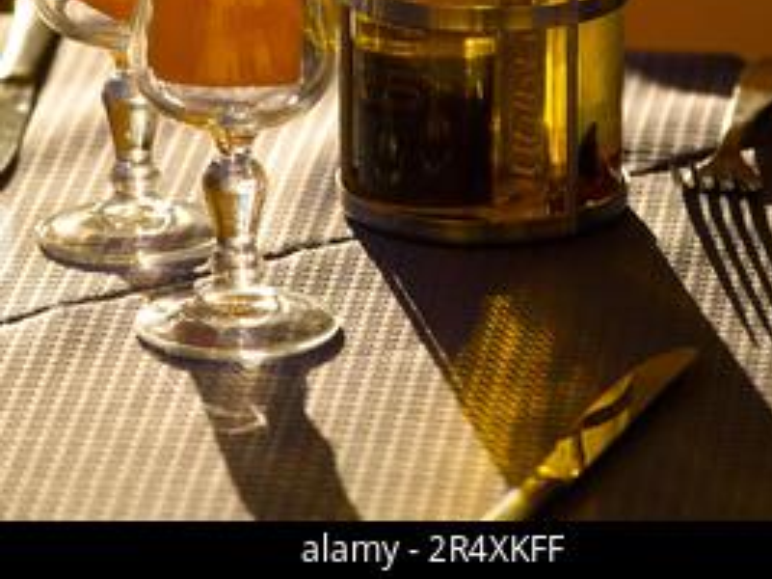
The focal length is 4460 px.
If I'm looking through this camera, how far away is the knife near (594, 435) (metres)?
1.28 m

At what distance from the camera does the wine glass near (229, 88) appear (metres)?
1.34 m

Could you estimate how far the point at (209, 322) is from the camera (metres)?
1.35 m

